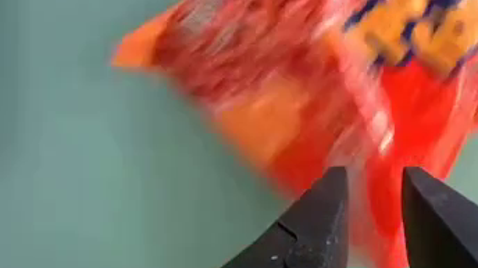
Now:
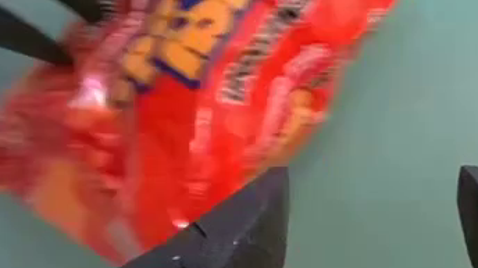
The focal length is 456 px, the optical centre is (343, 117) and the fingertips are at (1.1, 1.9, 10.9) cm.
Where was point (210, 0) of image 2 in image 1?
[463, 13]
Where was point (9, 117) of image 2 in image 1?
[222, 16]
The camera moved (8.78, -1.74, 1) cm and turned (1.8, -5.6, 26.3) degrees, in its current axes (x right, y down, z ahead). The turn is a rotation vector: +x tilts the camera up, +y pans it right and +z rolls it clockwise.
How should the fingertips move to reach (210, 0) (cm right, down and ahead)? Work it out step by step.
In image 1: (463, 13)
Lens distortion: small
With the camera's turn undone = (463, 13) rotated by (-1.8, 5.6, -26.3) degrees = (452, -28)
Disparity in x = 452 - 210 = 242 px
Pixels from centre = 452 - 343 = 109 px
Depth = (focal length · move right - pixels from centre · move ahead) / disparity = (456 · 8.78 - 109 · 1) / 242 = (4003.68 - 109) / 242 = 3894.68 / 242 = 16.1 cm
Right of the camera = (x - centre x) · depth / focal length = (210 - 343) · 16.1 / 456 = -4.7 cm
Down from the camera = (y - centre y) · depth / focal length = (0 - 117) · 16.1 / 456 = -4.1 cm
From the fingertips = (right, down, depth) - fingertips = (-4.7, -4.1, 16.1) - (1.1, 1.9, 10.9) = (-5.8, -6.0, 5.2) cm
Would closing now pinch that exact spot? no
